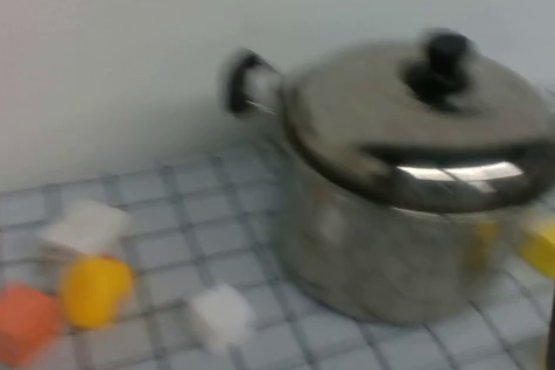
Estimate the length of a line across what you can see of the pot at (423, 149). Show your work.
Physical size ≈ 22.4 cm
Opposite edges: (387, 40), (418, 321)
Apparent size = √((418 - 387)² + (321 - 40)²) = 283 px
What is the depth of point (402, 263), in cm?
50.5
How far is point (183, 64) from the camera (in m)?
0.650
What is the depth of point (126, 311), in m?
0.537
